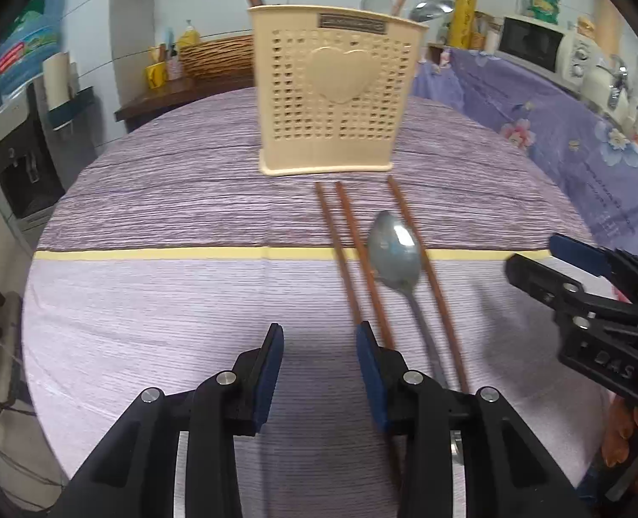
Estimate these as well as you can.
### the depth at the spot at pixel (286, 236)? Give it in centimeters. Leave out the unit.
18.0

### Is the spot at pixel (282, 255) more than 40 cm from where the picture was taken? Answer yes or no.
no

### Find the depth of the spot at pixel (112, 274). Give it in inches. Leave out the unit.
5.8

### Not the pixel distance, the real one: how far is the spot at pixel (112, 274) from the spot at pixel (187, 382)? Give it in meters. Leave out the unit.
0.107

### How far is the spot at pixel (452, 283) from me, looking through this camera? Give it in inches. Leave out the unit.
6.3

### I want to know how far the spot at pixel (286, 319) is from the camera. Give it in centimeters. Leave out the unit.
13.8

